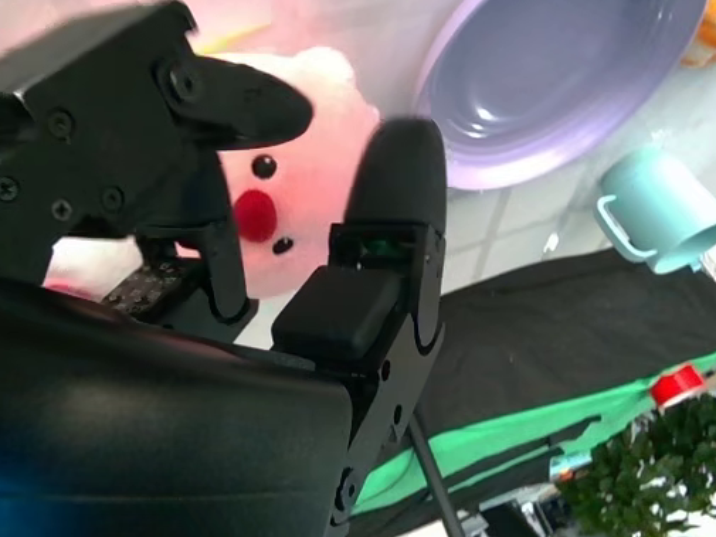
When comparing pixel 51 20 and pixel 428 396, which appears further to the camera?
pixel 428 396

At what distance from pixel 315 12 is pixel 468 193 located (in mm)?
220

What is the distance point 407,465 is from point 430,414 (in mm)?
75

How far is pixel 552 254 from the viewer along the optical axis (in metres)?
0.622

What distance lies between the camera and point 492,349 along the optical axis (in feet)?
2.908

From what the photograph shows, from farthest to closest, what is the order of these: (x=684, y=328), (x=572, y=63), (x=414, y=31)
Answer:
(x=684, y=328) → (x=572, y=63) → (x=414, y=31)

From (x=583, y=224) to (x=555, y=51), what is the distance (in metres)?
0.279

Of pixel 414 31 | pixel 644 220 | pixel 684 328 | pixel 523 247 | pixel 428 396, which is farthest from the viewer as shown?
pixel 684 328

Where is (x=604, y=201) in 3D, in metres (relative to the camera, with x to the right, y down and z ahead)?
(0.219, -0.059, 0.491)

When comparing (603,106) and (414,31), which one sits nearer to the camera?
(414,31)

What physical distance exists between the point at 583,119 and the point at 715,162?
0.294 m

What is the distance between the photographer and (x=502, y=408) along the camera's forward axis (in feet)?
2.702

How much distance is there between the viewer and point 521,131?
0.397m

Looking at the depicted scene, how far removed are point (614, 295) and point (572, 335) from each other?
13.2 cm

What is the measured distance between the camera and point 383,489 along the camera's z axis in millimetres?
766

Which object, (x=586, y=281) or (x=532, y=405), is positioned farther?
(x=586, y=281)

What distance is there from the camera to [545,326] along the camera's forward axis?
3.093 ft

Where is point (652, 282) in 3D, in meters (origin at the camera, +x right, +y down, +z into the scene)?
(0.543, 0.026, 1.015)

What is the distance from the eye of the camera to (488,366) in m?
0.863

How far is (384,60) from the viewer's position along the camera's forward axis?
0.310m

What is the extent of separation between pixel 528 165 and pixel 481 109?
0.062m

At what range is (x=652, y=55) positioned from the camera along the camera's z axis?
0.344 m

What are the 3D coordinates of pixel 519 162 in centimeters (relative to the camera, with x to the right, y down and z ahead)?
(11.7, -7.7, 40.2)
